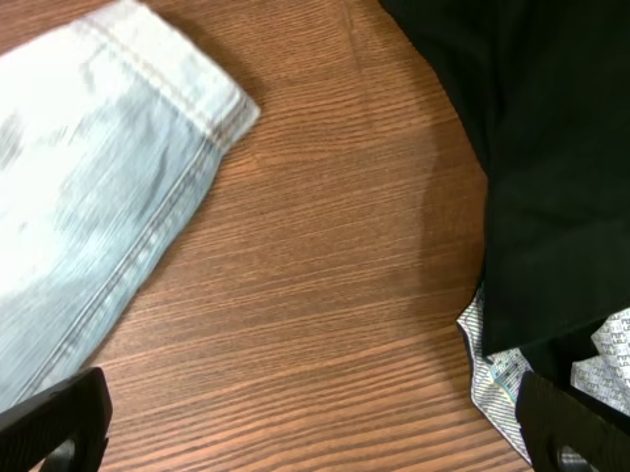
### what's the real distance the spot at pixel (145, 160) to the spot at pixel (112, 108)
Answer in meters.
0.036 m

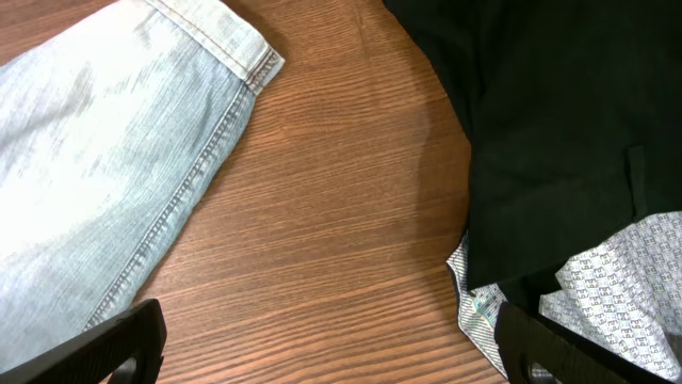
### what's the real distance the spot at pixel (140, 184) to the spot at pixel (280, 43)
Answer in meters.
0.152 m

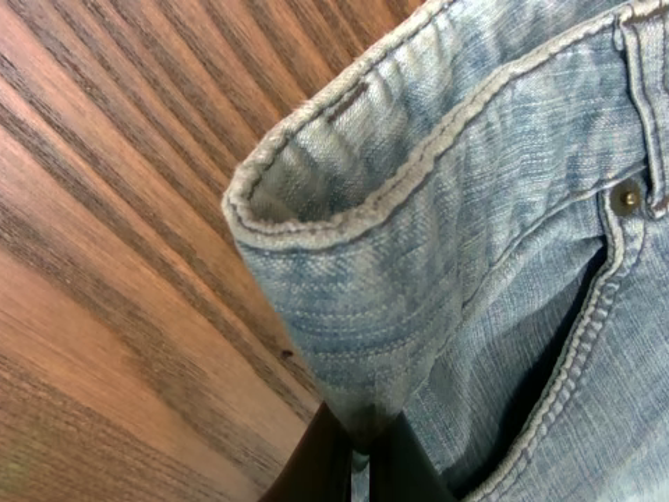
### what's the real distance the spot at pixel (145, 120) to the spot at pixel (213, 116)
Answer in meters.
0.015 m

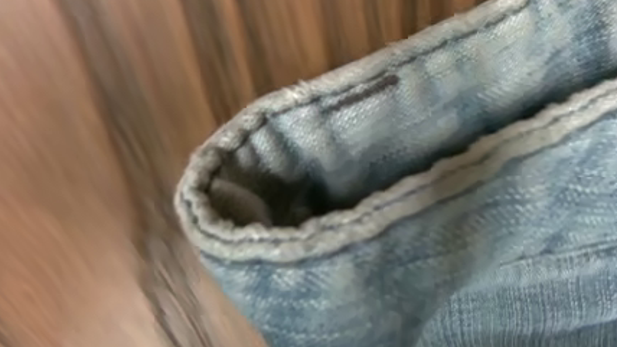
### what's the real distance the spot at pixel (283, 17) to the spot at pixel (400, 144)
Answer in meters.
0.027 m

